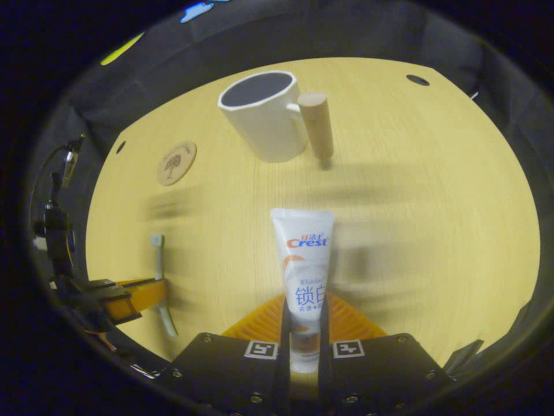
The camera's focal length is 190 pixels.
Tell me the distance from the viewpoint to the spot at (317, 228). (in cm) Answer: 12.6
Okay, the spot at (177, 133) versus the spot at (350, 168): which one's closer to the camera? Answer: spot at (350, 168)
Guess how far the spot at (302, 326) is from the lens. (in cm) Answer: 10.4
